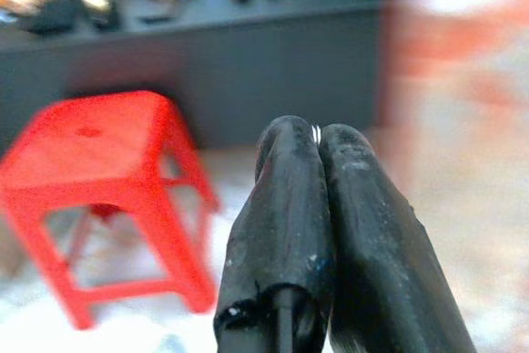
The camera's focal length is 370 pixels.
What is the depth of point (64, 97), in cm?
86.0
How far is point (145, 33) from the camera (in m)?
0.798
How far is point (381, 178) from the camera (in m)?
0.068
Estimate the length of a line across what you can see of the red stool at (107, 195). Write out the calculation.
True size ≈ 44.9 cm
Endpoints: (94, 97), (122, 297)
Size in the image = √((122 - 94)² + (297 - 97)²) = 202 px
